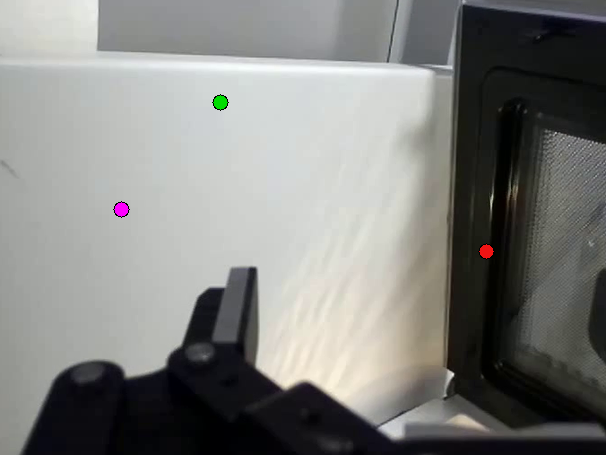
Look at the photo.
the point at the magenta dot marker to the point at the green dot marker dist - 75 millimeters.
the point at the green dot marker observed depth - 319 millimeters.
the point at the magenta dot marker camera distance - 303 millimeters.
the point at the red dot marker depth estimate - 479 millimeters.
